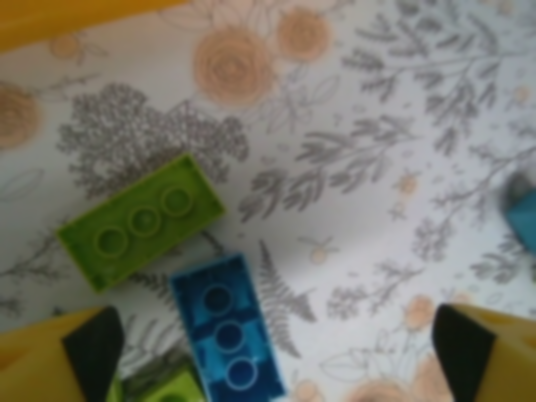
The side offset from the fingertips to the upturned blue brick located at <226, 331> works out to 2.0 cm to the left.
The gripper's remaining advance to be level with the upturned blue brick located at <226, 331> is 2.9 cm.
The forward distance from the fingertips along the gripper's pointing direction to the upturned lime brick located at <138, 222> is 5.4 cm.
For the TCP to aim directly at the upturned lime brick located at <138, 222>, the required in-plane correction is 5.9 cm to the left and 0.2 cm up.
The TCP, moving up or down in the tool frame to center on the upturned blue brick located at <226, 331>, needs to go 3.6 cm down.
